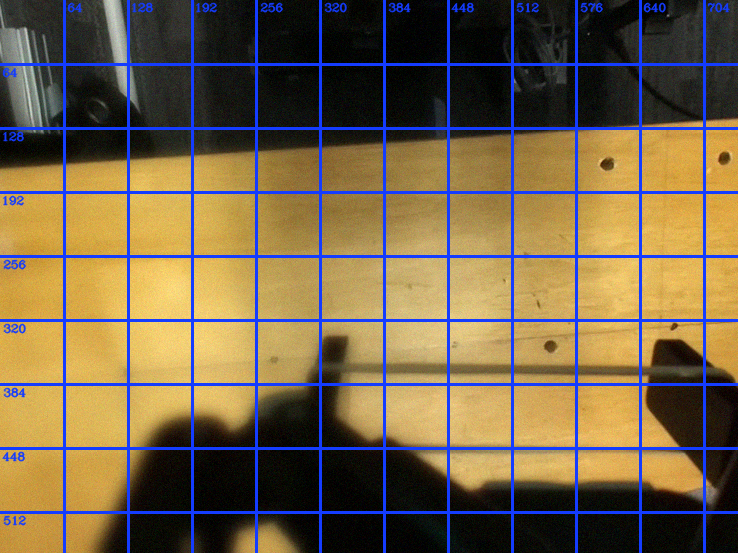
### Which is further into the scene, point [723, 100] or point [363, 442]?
Point [723, 100]

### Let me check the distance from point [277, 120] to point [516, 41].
51.1 centimetres

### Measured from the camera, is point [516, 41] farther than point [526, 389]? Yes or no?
Yes

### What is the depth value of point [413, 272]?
39.4 centimetres

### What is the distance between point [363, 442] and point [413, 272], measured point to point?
29.8 centimetres

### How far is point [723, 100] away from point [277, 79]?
95.0 centimetres

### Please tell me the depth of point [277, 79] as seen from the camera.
118.4 centimetres

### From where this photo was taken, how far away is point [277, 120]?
120.5 centimetres

